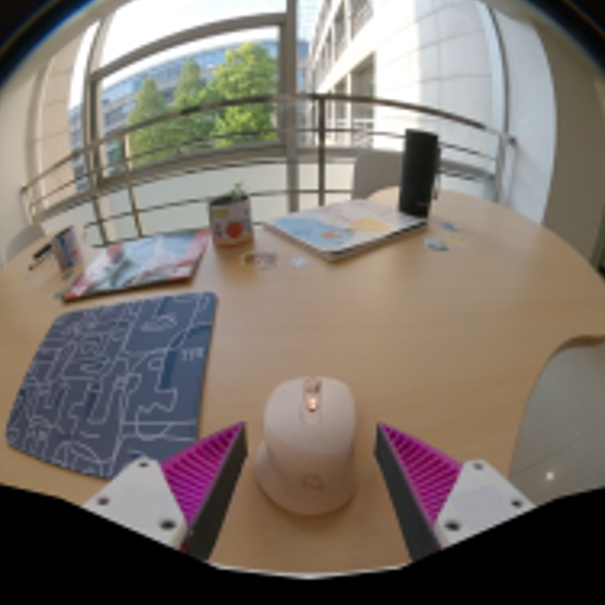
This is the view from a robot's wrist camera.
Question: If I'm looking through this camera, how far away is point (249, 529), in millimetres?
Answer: 140mm.

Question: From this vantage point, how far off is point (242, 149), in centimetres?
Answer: 162.2cm.

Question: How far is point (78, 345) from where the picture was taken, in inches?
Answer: 11.0in.

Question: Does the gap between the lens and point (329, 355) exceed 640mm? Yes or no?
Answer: No.

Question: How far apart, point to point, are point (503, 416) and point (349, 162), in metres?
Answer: 1.807m.

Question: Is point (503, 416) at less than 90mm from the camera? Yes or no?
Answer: No.

